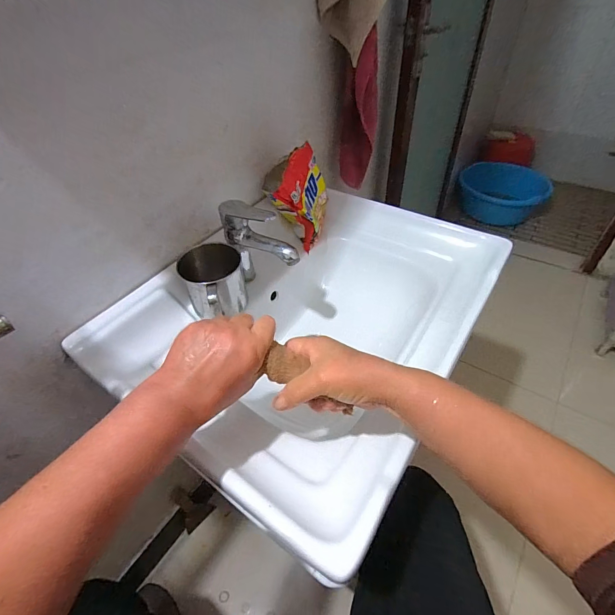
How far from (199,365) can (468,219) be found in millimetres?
2162

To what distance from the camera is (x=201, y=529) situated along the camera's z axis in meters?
0.995

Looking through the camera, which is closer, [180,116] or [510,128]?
[180,116]

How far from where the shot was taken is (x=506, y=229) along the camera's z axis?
1999 mm

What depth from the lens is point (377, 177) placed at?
1.134 metres

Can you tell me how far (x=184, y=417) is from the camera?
32.1cm

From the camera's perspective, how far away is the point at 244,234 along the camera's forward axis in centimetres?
59.0

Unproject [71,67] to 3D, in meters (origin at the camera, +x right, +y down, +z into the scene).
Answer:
(-0.273, -0.277, 0.399)

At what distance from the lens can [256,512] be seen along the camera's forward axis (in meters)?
0.366

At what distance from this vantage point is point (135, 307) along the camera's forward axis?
1.800ft

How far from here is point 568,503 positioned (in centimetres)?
26.5

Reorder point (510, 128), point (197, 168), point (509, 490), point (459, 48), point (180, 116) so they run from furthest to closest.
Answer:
point (510, 128), point (459, 48), point (197, 168), point (180, 116), point (509, 490)

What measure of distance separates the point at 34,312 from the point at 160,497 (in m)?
0.649

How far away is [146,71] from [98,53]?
0.206 feet

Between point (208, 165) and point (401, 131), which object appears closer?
point (208, 165)

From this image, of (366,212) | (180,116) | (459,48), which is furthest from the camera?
(459,48)

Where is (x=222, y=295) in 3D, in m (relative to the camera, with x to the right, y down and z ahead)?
(-0.141, -0.019, 0.570)

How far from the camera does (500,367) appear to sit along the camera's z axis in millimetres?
1299

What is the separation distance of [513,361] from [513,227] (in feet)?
3.498

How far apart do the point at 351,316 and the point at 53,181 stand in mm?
536

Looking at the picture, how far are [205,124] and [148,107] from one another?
0.103 metres

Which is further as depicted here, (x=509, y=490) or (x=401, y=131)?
(x=401, y=131)

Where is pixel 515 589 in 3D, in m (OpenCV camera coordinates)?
(0.497, 0.672, 0.824)
